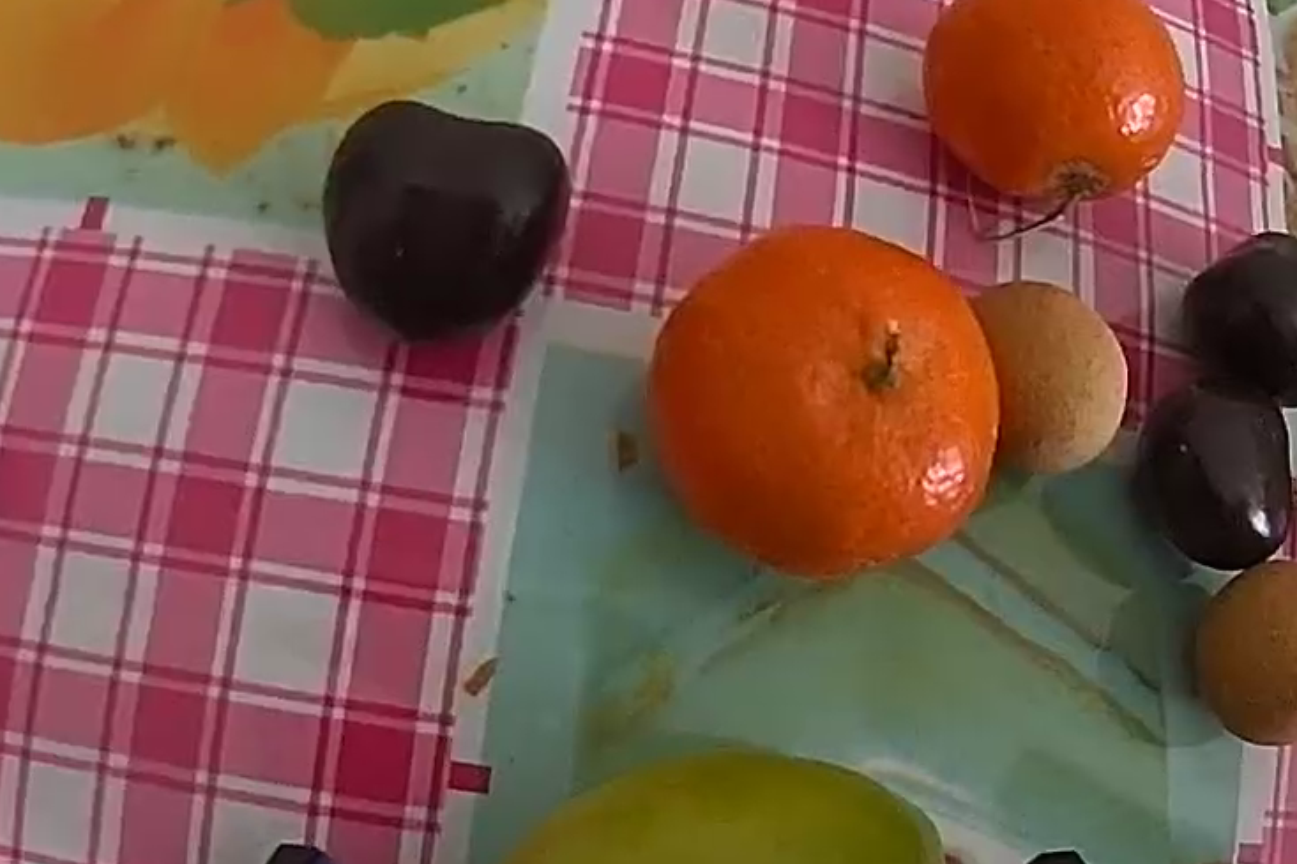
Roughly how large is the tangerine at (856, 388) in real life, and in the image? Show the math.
Physical span ~ 3.8 cm
Endpoints: (654, 446), (987, 351)
Apparent span = sqrt((987 - 654)**2 + (446 - 351)**2) = 346 px
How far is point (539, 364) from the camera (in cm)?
13.5
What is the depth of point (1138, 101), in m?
0.124
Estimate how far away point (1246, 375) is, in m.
0.141
